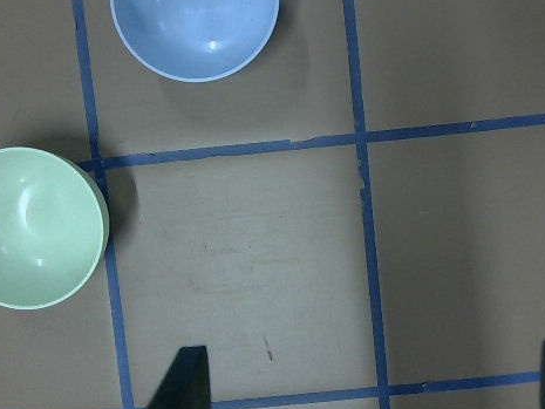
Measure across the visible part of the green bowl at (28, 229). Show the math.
Real span: about 13.4 cm
Edges: (29, 149), (29, 308)
Span in pixels = 308 - 149 = 159 px
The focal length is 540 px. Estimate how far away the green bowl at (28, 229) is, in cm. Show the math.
Depth = focal length * real span / span in pixels = 540 * 13.4 / 159 = 45.5 cm
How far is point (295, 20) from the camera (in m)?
0.489
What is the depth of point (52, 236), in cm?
49.7
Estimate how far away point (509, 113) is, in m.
0.492
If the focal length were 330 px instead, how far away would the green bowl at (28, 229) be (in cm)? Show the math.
Depth = focal length * real span / span in pixels = 330 * 13.4 / 159 = 27.8 cm
